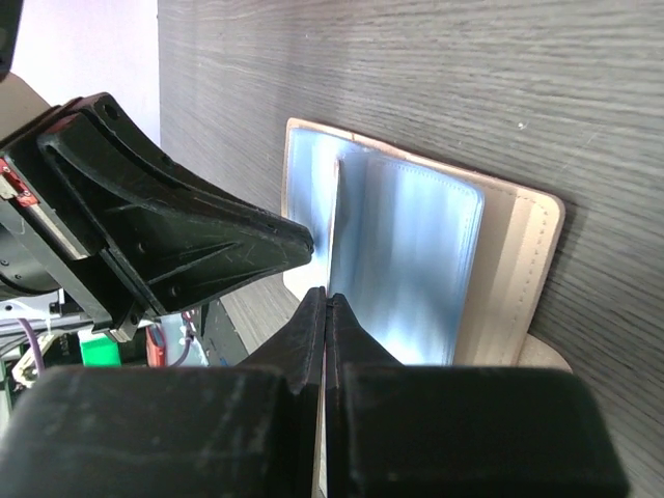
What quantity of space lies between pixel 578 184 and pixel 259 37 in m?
0.237

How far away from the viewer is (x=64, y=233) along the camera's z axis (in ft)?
0.516

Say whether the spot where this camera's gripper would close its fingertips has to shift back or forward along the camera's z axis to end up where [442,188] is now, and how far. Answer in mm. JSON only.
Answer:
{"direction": "back", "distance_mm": 21}

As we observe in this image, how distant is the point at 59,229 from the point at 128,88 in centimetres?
60.9

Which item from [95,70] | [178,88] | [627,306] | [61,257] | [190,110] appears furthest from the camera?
[95,70]

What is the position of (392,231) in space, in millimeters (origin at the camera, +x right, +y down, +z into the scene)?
(22, -6, 153)

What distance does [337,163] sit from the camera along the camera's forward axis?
0.573 ft

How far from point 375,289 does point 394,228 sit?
29 millimetres

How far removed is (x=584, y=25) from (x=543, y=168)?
35mm

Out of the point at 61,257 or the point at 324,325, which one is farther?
the point at 61,257

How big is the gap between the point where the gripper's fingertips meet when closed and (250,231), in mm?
61

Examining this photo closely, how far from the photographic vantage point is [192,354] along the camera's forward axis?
55.3 centimetres

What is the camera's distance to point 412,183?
0.461 ft

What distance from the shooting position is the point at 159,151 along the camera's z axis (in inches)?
7.55

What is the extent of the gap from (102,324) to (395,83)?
0.167m

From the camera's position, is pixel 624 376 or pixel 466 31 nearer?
pixel 624 376

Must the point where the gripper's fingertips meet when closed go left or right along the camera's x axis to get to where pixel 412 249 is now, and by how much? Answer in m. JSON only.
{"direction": "right", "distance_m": 0.031}

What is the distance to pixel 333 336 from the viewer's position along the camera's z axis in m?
0.097

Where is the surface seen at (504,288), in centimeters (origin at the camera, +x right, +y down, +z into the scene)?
(5.0, 1.2, 11.9)

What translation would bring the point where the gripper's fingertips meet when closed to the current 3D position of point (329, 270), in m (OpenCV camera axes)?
(0.001, -0.008, 0.041)

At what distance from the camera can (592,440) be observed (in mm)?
31

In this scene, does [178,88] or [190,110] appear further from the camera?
[178,88]

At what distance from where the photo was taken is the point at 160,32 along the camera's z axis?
0.585m

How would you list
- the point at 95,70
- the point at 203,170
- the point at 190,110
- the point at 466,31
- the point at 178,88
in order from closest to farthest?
1. the point at 466,31
2. the point at 203,170
3. the point at 190,110
4. the point at 178,88
5. the point at 95,70

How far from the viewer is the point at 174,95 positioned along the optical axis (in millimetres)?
528

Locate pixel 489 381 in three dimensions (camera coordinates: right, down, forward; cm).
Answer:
(1.3, 1.1, 3.4)

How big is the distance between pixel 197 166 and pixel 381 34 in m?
0.338
